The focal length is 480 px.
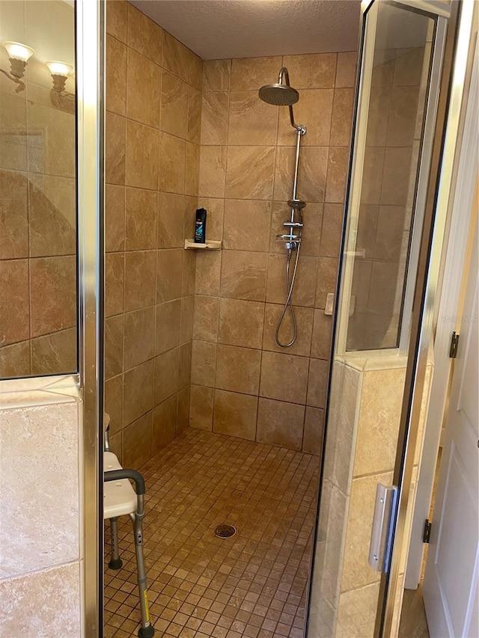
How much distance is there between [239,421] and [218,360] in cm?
43

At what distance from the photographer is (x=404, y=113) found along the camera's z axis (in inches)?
39.9

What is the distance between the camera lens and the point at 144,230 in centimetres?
251

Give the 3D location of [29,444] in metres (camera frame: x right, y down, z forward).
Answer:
(-0.38, 0.23, 0.87)

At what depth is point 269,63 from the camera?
9.16 ft

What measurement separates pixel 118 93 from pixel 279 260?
4.24 feet

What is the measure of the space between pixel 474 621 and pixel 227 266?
223 cm

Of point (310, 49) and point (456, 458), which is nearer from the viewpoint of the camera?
point (456, 458)

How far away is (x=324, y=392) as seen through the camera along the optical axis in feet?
9.61

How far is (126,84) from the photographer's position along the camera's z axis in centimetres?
225

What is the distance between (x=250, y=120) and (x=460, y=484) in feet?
7.42

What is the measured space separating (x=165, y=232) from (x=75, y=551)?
2.03 metres

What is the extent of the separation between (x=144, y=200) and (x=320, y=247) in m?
1.06

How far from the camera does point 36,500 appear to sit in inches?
35.3

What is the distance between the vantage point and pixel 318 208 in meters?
2.83

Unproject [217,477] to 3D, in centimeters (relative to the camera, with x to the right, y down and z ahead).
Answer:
(-12, 88, 267)

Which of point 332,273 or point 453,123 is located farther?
point 332,273

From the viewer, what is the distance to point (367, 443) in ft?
3.40

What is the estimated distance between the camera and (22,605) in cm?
93

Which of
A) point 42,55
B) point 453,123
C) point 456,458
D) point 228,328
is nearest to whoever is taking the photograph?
point 453,123

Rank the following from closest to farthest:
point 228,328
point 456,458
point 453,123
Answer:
point 453,123 < point 456,458 < point 228,328

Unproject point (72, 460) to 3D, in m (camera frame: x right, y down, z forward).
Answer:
(-0.31, 0.27, 0.90)

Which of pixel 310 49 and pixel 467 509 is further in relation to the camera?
pixel 310 49
